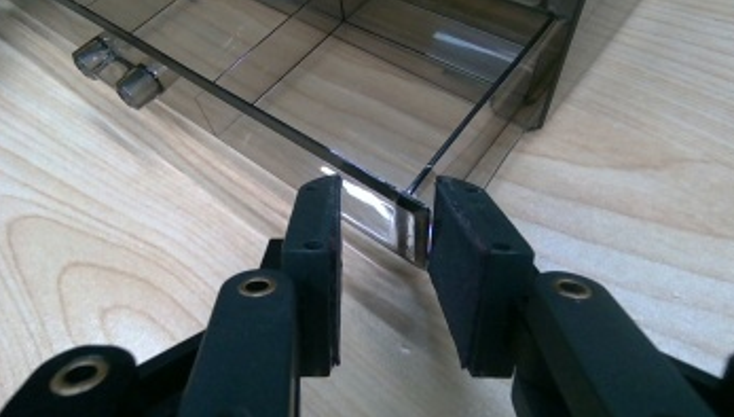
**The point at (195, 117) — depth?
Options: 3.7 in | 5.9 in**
5.9 in

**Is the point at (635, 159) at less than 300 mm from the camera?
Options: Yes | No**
Yes

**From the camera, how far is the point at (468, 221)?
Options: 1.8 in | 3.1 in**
3.1 in

